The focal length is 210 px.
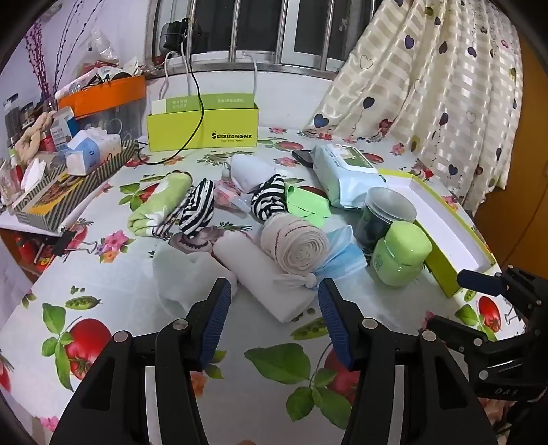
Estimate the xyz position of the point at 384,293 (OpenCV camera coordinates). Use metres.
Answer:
(0.121, 0.068, 0.197)

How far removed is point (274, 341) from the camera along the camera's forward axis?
0.15 meters

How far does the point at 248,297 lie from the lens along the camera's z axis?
0.604ft

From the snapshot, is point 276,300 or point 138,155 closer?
point 276,300

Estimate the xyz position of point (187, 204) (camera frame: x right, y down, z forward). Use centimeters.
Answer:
(-10.4, -3.1, 24.4)

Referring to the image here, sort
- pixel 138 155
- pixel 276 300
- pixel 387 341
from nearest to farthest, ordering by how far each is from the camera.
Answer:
pixel 387 341 < pixel 276 300 < pixel 138 155

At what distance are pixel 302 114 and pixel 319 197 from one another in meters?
0.43

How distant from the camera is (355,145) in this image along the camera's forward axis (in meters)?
0.61

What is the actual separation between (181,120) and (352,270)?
1.498ft

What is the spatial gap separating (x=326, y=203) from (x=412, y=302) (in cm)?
18.4

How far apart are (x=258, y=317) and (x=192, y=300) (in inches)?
2.41

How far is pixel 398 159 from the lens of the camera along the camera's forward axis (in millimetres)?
516

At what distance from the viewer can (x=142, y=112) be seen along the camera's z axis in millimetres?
528

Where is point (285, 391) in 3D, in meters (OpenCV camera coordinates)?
(0.010, 0.120, 0.122)

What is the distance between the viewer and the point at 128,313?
152 mm

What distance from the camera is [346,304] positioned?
0.09 meters

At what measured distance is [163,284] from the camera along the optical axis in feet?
0.43

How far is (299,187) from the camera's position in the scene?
0.32 meters

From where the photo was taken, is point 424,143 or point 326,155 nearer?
point 326,155

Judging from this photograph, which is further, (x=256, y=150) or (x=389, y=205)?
(x=256, y=150)

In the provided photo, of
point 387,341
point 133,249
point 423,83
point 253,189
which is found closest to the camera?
point 387,341

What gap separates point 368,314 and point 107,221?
0.35 metres

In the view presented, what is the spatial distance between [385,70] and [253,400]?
0.74 m
